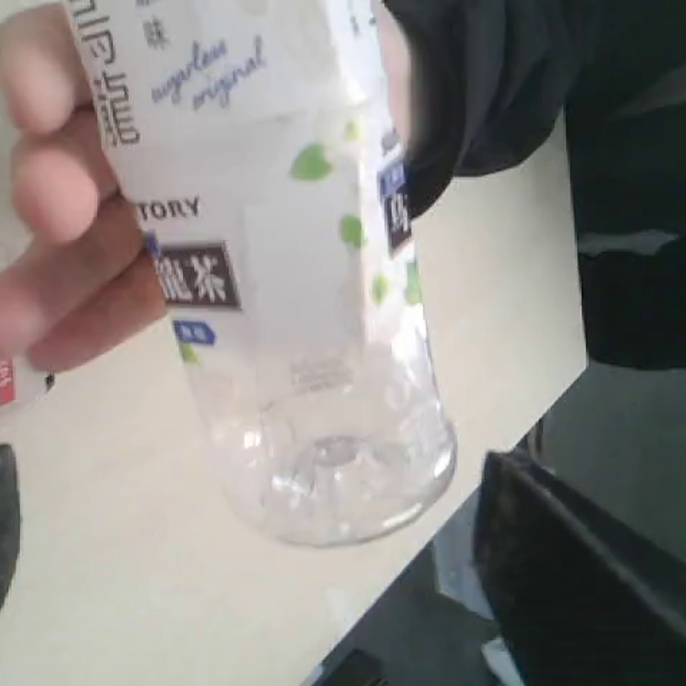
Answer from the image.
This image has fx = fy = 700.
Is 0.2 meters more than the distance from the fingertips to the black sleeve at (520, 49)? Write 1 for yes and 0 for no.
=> 0
